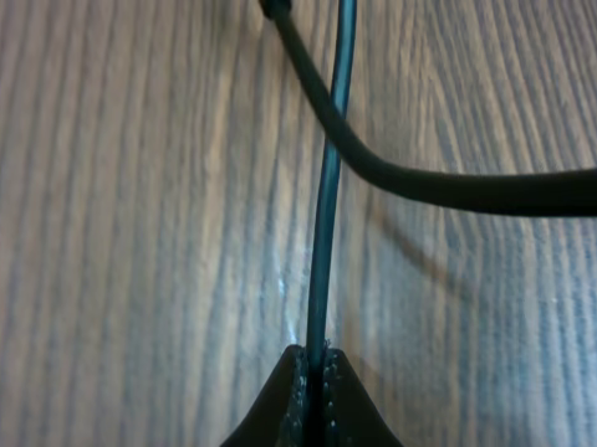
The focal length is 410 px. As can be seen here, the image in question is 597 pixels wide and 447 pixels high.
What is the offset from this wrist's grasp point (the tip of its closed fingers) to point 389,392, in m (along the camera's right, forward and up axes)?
(0.019, 0.007, -0.010)

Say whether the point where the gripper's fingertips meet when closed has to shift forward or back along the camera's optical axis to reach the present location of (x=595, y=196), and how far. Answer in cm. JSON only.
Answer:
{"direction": "back", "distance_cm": 5.2}

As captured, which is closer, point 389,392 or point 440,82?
point 389,392

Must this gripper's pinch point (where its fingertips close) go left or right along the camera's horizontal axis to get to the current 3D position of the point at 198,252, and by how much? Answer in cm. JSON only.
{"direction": "left", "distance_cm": 3.5}

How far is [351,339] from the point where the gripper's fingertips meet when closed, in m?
0.017

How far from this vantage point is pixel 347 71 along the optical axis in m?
0.127

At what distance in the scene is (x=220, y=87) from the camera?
142 millimetres

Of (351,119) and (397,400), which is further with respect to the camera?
(351,119)

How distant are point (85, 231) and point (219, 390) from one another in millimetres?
70

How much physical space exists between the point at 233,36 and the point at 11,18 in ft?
0.339

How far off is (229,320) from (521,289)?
0.263ft

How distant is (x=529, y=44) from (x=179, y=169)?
118mm

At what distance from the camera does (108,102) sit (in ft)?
0.496

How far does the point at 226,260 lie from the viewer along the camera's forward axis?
0.123 metres

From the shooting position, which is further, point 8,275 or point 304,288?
point 8,275

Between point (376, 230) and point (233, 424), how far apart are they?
6.6 centimetres

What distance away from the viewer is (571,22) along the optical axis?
0.120 meters

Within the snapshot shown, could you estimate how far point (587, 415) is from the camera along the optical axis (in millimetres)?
91

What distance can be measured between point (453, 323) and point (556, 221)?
0.130ft

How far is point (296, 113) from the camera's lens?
132 millimetres

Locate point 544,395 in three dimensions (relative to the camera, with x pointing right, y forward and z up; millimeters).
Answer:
(60, 94, -42)

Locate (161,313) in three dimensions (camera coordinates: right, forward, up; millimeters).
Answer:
(-41, 123, -27)

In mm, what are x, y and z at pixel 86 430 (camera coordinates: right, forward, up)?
(-60, 118, -59)

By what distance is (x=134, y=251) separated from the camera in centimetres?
13.1

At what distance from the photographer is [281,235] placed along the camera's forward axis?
0.398ft
